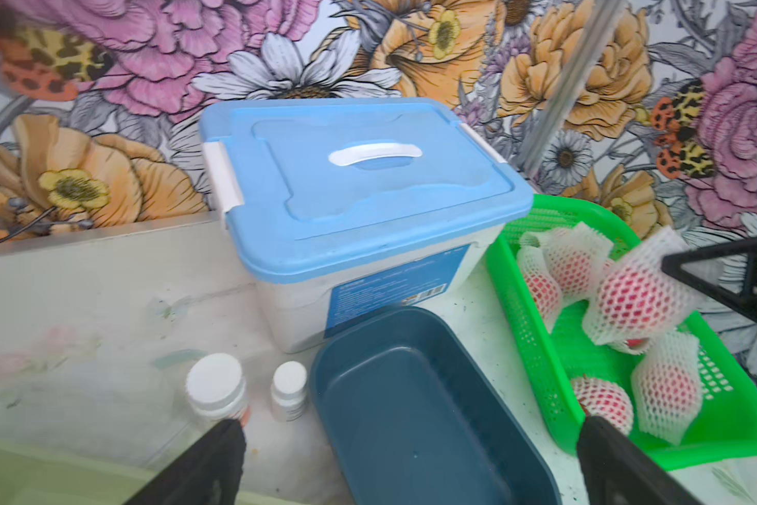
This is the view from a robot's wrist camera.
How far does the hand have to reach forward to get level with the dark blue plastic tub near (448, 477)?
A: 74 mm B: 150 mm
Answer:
B: 150 mm
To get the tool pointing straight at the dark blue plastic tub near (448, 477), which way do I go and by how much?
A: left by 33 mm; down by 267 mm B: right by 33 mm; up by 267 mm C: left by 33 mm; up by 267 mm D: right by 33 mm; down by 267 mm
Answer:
D: right by 33 mm; down by 267 mm
